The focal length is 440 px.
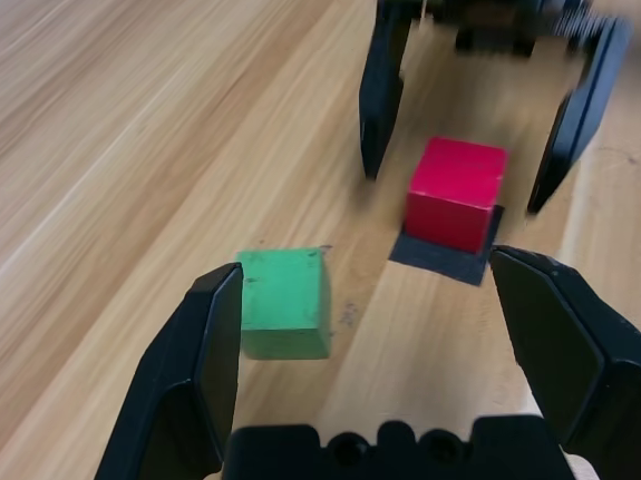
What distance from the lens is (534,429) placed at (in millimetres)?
61

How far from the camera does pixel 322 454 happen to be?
6.0cm

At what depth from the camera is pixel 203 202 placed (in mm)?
279

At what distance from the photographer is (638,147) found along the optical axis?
258mm

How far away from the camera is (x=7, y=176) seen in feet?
1.024

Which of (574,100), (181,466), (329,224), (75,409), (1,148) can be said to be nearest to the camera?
(181,466)

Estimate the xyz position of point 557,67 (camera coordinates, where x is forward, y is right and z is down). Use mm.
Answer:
(305, 162, -118)

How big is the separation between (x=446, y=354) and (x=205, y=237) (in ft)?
0.492

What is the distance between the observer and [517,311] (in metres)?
0.108

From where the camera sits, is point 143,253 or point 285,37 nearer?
point 143,253

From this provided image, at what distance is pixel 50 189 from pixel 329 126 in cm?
19.7

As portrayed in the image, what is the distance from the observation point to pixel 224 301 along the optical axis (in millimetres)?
104

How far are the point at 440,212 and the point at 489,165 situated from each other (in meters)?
0.033

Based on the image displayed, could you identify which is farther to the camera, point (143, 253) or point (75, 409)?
point (143, 253)

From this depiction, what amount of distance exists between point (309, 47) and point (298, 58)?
0.052ft

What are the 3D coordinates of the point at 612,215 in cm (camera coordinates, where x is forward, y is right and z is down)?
(23.6, 15.5, -1.3)

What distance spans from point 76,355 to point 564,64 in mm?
356

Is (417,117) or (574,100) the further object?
(417,117)

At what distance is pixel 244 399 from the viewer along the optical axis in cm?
20.3

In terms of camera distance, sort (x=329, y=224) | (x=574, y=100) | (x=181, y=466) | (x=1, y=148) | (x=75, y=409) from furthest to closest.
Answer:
(x=1, y=148) → (x=329, y=224) → (x=75, y=409) → (x=574, y=100) → (x=181, y=466)

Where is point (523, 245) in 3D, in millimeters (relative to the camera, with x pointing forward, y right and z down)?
(233, 107, 3)

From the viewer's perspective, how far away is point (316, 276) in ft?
0.649
